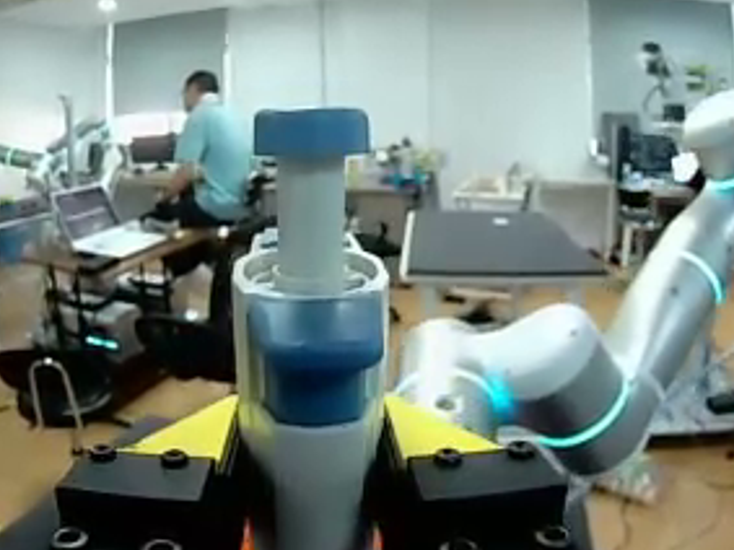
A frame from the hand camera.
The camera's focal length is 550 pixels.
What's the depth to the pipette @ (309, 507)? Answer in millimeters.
90 mm from the camera.
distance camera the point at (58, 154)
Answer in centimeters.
I'd estimate 286.4 cm.
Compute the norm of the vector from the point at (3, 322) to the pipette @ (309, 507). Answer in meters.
It's about 3.787 m.
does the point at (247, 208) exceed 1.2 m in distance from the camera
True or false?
true
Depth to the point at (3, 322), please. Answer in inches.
The point at (3, 322) sits about 120.0 in away.
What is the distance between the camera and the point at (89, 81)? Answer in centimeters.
Close to 546.7 cm.
